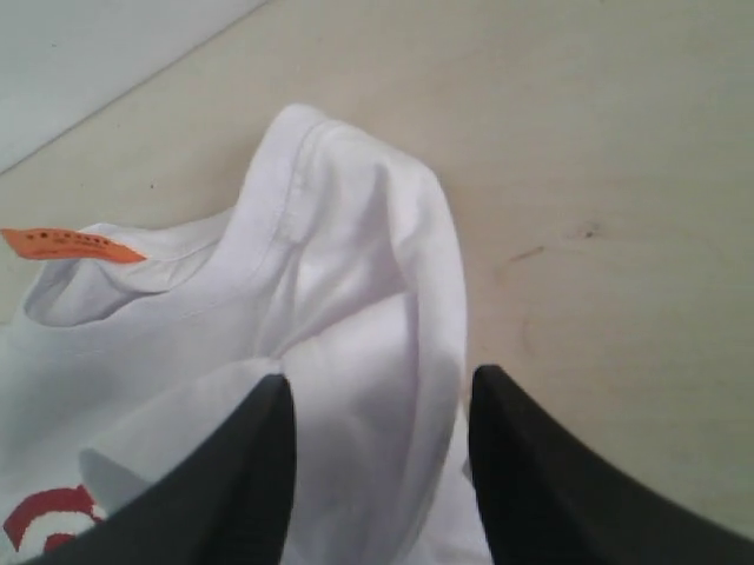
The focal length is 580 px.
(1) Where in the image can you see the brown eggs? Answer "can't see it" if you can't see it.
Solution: can't see it
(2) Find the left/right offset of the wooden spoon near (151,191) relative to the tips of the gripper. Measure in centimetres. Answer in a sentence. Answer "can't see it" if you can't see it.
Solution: can't see it
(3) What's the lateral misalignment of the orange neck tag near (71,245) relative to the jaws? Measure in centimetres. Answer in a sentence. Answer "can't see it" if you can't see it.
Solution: The horizontal offset in the image from the tool tip to the orange neck tag near (71,245) is 11.1 cm to the left.
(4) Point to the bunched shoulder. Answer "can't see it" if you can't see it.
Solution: (365,271)
